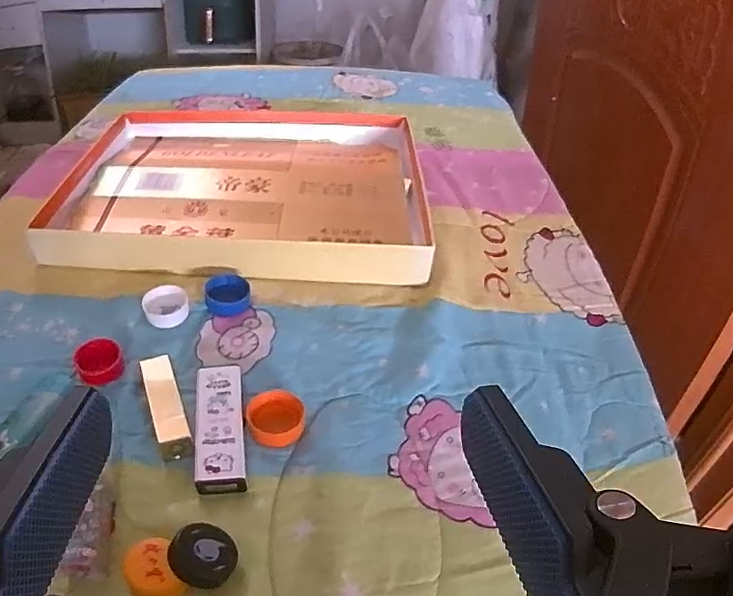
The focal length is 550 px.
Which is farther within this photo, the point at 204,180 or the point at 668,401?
the point at 668,401

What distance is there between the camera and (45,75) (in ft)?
5.73

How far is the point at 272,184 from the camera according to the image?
0.47m

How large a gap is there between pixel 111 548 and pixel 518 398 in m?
0.23

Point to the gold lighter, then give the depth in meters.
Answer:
(165, 408), 0.271 meters

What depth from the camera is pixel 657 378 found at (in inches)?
27.96

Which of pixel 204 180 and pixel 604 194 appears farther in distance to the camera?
pixel 604 194

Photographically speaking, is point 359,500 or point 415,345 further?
point 415,345

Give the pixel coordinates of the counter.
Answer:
(480, 350)

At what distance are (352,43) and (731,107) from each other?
1.11m

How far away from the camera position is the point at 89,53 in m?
1.89

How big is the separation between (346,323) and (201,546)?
0.17m

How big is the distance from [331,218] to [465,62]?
4.156ft

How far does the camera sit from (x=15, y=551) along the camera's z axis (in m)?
0.06

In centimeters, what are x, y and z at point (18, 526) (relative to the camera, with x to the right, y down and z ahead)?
(-5.1, 3.7, 6.6)

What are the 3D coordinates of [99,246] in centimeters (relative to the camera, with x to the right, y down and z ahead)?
(-19.0, -3.4, 35.9)

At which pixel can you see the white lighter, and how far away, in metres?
[223,430], 0.269 metres

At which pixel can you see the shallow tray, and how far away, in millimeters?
[230,262], 369 millimeters

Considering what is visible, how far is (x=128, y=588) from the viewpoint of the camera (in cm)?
20.3

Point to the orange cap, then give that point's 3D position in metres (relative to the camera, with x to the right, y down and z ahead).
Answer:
[276, 418], at (-0.046, 0.065, 0.286)

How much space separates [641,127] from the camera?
73.7 cm

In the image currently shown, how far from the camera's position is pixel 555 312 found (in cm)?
37.5
